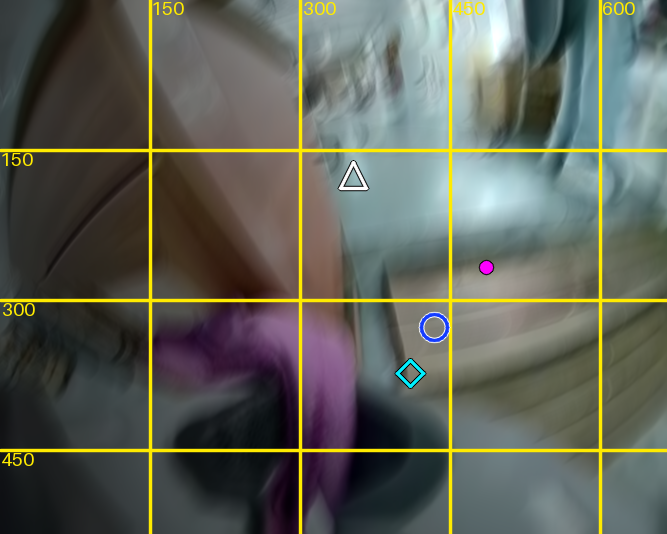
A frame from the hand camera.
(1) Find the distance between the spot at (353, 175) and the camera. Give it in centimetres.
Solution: 98.5 cm, roughly.
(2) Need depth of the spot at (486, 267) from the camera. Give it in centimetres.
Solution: I'd say 54.9 cm.
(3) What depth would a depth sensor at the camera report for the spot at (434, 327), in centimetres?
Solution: That's 46.7 cm.
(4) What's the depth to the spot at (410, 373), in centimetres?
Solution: Close to 41.1 cm.
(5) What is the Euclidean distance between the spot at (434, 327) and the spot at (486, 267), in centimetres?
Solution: My estimate is 27.2 cm.
